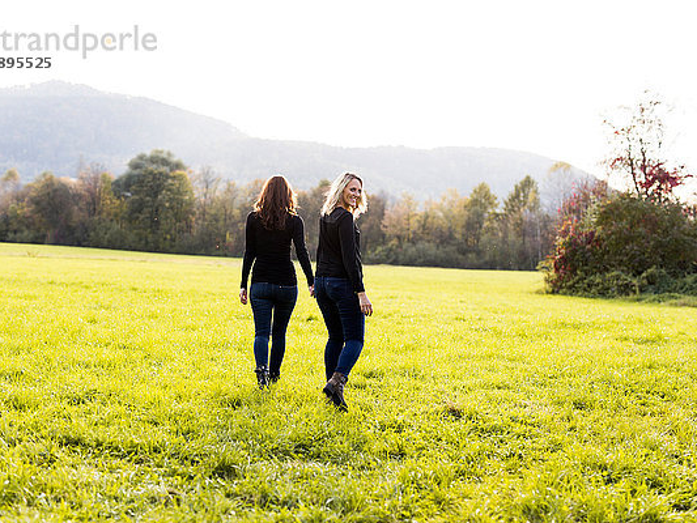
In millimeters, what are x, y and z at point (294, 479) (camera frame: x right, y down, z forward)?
(-450, 1830, 3946)

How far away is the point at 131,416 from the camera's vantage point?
498 cm

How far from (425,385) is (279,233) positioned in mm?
2858

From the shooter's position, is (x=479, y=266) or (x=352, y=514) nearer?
(x=352, y=514)

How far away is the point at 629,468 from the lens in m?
4.13

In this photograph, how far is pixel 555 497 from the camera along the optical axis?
3639 mm

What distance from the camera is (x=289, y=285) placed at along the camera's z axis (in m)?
5.87

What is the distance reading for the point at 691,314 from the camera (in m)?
14.0

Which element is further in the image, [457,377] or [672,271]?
[672,271]

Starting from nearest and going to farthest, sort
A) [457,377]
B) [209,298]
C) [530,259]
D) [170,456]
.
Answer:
[170,456], [457,377], [209,298], [530,259]

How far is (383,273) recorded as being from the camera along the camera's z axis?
4264 cm

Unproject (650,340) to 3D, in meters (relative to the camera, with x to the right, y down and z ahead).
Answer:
(6.17, 1.62, 9.47)

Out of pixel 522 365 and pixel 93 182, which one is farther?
pixel 93 182

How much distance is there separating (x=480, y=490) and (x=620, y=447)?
5.58 ft

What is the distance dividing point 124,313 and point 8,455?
754 centimetres

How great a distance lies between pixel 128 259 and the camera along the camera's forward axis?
4555 centimetres

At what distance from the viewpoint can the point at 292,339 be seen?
29.7 ft

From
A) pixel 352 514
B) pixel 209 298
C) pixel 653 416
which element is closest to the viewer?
pixel 352 514

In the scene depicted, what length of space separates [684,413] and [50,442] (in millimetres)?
6724

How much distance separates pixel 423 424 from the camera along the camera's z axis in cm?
505

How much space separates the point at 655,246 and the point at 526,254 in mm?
48320

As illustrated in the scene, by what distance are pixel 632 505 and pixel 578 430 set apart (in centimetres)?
148

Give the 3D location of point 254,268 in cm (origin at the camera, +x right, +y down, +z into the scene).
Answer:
(-117, 9, 583)
